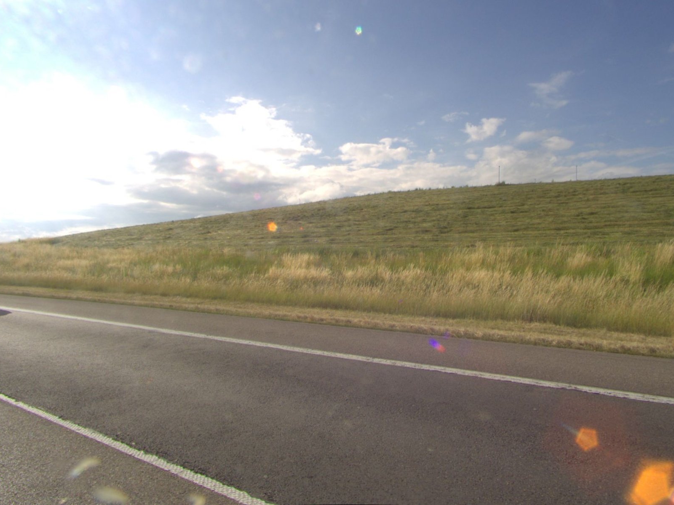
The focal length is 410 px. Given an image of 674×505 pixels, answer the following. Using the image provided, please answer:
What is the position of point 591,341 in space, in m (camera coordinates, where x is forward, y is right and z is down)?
(7.67, 4.80, 1.62)

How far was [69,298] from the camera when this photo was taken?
717 inches

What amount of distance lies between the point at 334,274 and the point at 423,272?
18.6 ft

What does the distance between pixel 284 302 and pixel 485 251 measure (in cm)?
1312

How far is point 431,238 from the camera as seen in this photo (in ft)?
110

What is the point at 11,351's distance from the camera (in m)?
7.06

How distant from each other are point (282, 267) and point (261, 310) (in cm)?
1276

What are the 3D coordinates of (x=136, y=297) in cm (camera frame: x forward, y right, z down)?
(1888, -904, 195)

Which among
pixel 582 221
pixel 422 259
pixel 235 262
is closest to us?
pixel 422 259

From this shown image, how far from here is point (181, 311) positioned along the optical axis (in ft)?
43.9

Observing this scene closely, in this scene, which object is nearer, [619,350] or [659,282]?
[619,350]

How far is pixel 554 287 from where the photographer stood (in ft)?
48.5

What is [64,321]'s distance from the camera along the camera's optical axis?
10855mm

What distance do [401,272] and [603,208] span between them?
28112mm

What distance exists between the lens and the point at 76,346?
7.53 m

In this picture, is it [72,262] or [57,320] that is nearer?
[57,320]

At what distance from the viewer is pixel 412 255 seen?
1027 inches

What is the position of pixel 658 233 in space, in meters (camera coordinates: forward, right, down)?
(25.85, 20.47, -1.17)

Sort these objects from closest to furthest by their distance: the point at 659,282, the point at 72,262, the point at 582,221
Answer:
the point at 659,282 < the point at 582,221 < the point at 72,262

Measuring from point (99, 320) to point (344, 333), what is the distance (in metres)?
6.79

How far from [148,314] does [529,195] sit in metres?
55.7

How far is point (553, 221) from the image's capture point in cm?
3359

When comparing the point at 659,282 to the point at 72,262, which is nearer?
the point at 659,282
